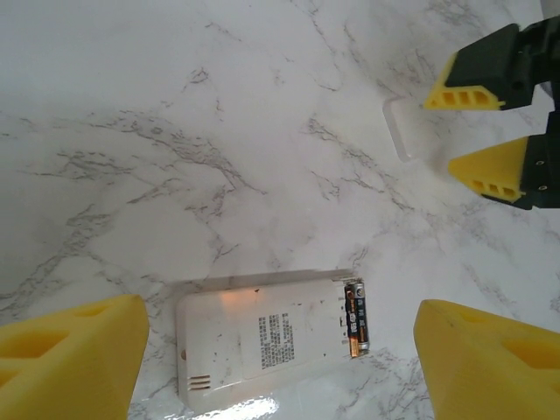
Measured along the approach axis, the fingertips are short of the cover seen at x=402, y=127 by 23.6 cm.
Before approaching the remote control seen at x=262, y=337, the arm must first move 1.0 cm to the left and 7.0 cm down.
To land the fingertips on the batteries seen at x=356, y=320, translate the gripper 4.7 cm to the right, 9.7 cm down and 8.7 cm forward.
With respect to the gripper tips, the lateral displacement of the cover seen at x=402, y=127 is 10.6 cm to the right.
